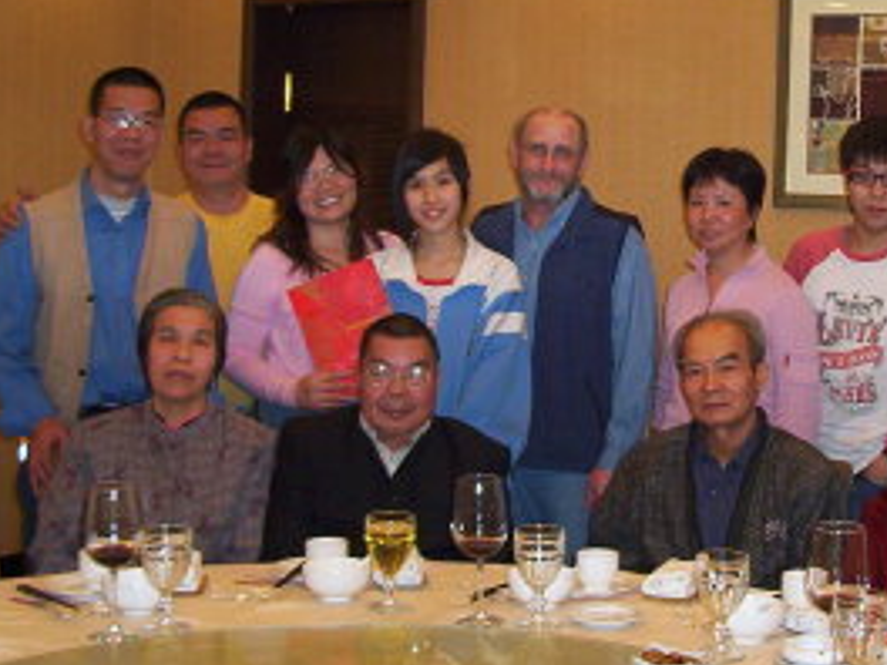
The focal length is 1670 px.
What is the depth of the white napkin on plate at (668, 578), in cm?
257.6
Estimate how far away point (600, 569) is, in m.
2.582
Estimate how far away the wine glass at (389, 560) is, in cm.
243.6
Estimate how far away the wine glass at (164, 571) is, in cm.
225.8
